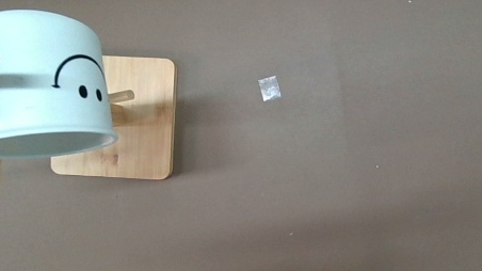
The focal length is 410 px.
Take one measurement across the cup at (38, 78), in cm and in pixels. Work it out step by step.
Real size ≈ 11.0 cm
Edge pixels: (36, 11), (41, 157)
Apparent size = √((41 − 36)² + (157 − 11)²) = 146 px
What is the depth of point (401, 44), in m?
0.541
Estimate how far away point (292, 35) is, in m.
0.544
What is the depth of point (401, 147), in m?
0.544
